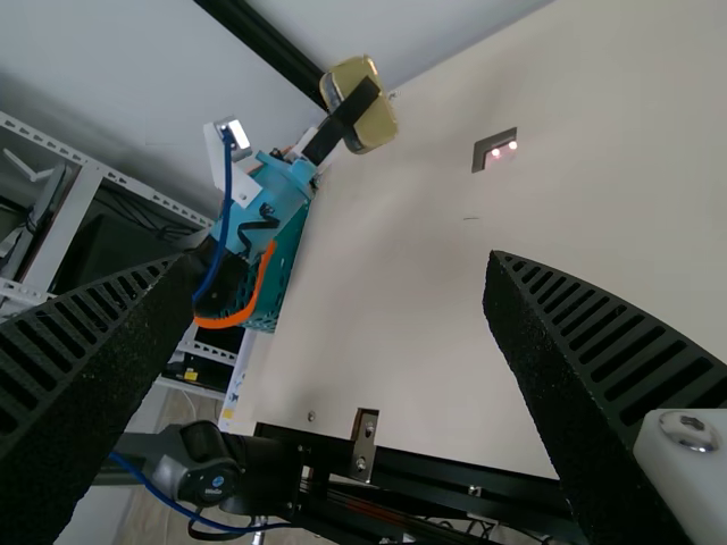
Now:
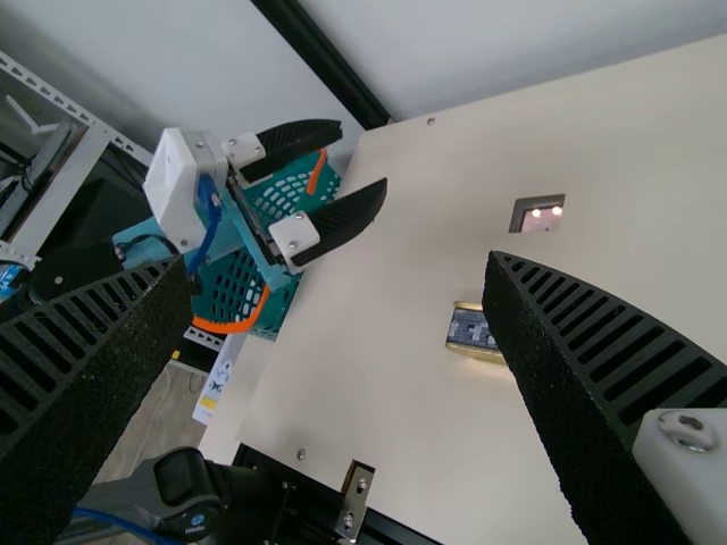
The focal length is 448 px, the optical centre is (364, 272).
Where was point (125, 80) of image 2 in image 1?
[109, 116]
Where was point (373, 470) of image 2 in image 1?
[377, 412]
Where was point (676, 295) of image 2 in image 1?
[624, 186]
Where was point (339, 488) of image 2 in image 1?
[348, 437]
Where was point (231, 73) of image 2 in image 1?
[204, 90]
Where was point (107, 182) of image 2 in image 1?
[106, 217]
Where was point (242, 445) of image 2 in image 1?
[258, 424]
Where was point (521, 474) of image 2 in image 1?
[510, 377]
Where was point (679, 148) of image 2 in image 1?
[610, 61]
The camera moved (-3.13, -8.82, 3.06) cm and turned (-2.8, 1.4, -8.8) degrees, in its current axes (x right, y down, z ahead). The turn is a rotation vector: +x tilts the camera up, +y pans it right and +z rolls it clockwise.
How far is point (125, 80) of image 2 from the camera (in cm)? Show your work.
Match in image 1: (109, 116)
Lens distortion: small
Without the rotation = (109, 116) rotated by (2.8, -1.4, 8.8) degrees = (119, 49)
Disparity in y = 49 - 80 = -31 px
Pixels from centre = 49 - 272 = -223 px
Depth = (focal length * move down - pixels from centre * move ahead) / disparity = (448 * (-8.82) - (-223) * 3.06) / (-31) = (-3951.36 - (-682.38)) / (-31) = -3268.98 / (-31) = 105.5 cm
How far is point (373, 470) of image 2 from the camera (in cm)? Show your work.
Match in image 1: (377, 412)
Lens distortion: small
Without the rotation = (377, 412) rotated by (2.8, -1.4, 8.8) degrees = (346, 388)
Disparity in y = 388 - 470 = -82 px
Pixels from centre = 388 - 272 = 116 px
Depth = (focal length * move down - pixels from centre * move ahead) / disparity = (448 * (-8.82) - 116 * 3.06) / (-82) = (-3951.36 - 354.96) / (-82) = -4306.32 / (-82) = 52.5 cm
